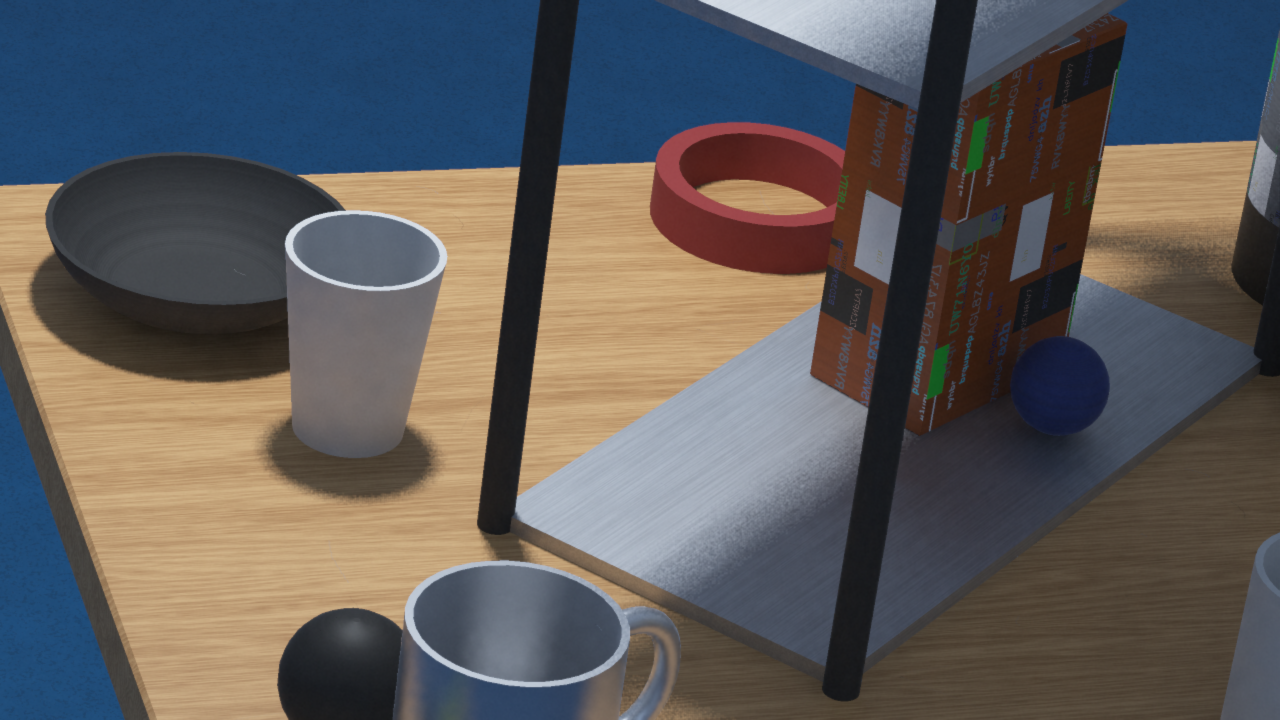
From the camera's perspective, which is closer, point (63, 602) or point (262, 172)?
point (262, 172)

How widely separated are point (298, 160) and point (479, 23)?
277 mm

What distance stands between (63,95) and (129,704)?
67.68 inches

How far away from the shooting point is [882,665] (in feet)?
6.25

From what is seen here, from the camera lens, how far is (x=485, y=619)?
178.7 cm

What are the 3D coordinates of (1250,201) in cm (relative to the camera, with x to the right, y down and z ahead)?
(27.2, -7.1, 219.3)

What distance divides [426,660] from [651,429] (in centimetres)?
32.1

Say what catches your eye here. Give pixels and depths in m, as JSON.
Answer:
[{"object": "bowl", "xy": [184, 238], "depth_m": 2.118}, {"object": "ball", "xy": [1060, 385], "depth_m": 2.033}]

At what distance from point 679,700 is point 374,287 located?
212 millimetres

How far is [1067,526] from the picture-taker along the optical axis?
6.597 ft

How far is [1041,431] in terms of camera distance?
2.05 meters

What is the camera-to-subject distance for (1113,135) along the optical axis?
367.1cm

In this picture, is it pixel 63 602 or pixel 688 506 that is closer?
pixel 688 506

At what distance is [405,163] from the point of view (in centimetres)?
349.9

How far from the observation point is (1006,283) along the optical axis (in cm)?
204.3

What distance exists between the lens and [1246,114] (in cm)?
372.8

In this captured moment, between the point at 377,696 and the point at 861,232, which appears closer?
the point at 377,696

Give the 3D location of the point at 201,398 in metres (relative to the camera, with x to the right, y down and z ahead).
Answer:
(-0.180, 0.016, 2.017)
